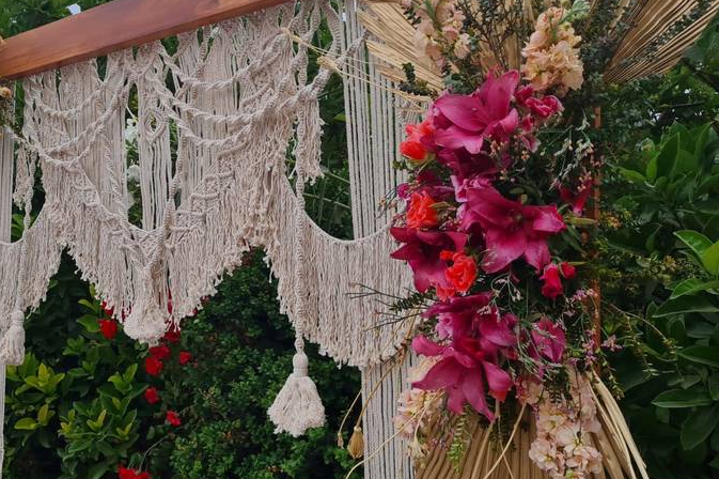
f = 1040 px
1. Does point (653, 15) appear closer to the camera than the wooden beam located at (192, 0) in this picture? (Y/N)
Y
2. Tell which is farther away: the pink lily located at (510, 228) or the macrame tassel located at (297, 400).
The macrame tassel
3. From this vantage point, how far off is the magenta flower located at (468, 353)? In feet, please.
5.0 feet
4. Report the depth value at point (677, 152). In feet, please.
6.0 feet
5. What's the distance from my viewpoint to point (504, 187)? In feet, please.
5.1 feet
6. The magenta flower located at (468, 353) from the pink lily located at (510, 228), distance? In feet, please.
0.6 feet
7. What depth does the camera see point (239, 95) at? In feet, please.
7.3 feet
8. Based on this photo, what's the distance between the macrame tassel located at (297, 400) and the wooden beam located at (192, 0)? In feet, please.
2.8 feet
